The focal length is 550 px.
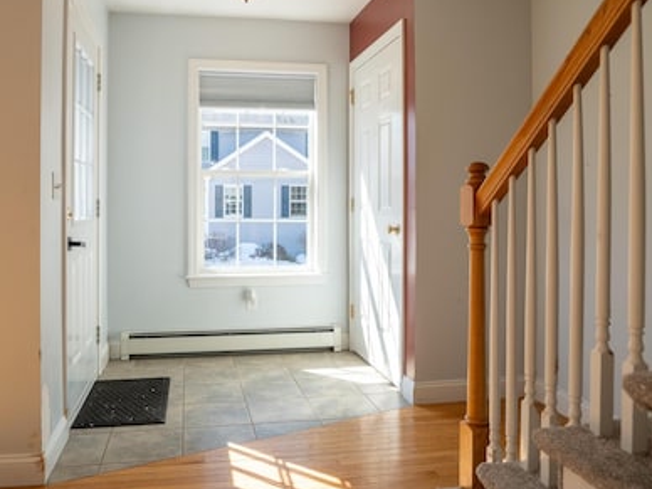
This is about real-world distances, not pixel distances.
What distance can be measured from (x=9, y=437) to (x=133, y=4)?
2916 mm

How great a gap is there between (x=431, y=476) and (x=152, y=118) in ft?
9.82

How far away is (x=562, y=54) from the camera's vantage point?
3014mm

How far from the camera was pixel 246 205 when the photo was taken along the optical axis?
4206mm

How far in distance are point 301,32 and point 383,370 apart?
2.55 m

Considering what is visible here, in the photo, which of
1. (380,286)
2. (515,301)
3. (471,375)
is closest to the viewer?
(515,301)

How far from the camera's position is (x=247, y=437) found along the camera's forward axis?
2.70m

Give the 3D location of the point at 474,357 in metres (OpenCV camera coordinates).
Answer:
(0.48, 0.36, 1.86)

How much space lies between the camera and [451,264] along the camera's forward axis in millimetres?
3212

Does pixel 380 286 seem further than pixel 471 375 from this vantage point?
Yes

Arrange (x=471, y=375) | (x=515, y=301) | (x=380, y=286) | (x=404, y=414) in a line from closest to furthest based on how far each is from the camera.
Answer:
(x=515, y=301) < (x=471, y=375) < (x=404, y=414) < (x=380, y=286)

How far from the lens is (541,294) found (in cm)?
314

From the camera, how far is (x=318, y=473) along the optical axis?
2.39m

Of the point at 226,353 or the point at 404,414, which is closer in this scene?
the point at 404,414

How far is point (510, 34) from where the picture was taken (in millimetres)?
3235

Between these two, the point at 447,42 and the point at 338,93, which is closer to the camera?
the point at 447,42

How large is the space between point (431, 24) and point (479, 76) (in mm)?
418

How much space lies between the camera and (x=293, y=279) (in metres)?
4.23

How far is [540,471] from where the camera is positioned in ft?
4.99

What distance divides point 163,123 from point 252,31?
0.98 m

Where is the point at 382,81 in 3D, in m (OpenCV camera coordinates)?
(0.37, -1.08, 3.57)

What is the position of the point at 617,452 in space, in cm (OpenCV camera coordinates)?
(60, 43, 122)

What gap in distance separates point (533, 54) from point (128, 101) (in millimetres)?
2759
